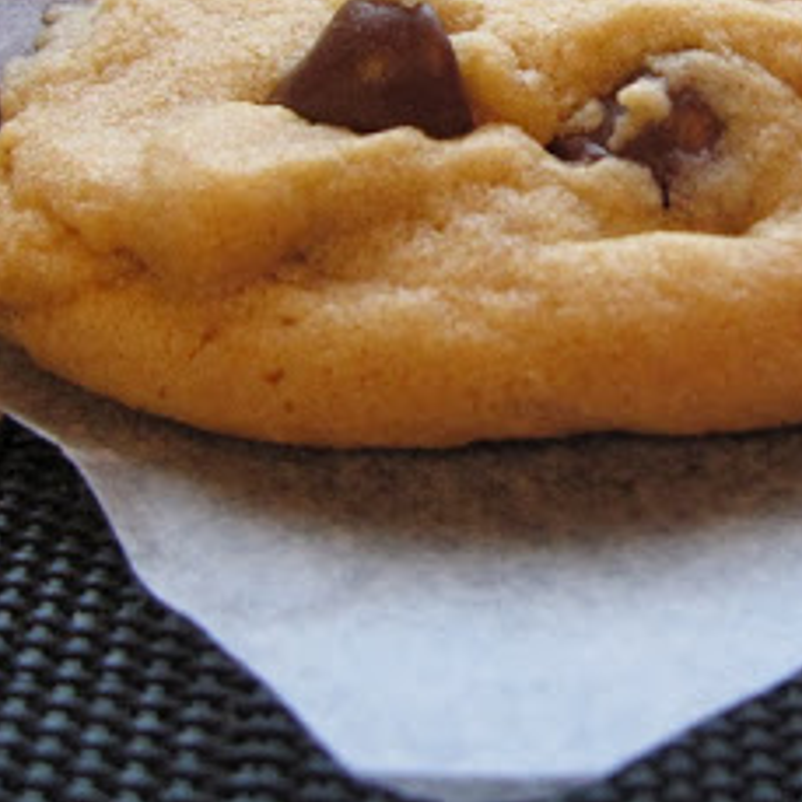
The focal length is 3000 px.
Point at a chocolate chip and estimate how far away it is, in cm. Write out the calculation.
Position in the image: (379, 71)
Edge pixels: (295, 68), (464, 78)
Apparent size = √((464 - 295)² + (78 - 68)²) = 169 px
True size ≈ 1.0 cm
Distance = focal length × true size / apparent size = 3000 × 1.0 / 169 = 17.8 cm
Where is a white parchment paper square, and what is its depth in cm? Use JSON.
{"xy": [688, 534], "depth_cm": 16.6}
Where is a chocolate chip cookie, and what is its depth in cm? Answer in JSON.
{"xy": [516, 110], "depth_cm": 18.0}
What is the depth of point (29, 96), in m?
0.187
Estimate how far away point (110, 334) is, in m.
0.174
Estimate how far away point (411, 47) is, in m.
0.178
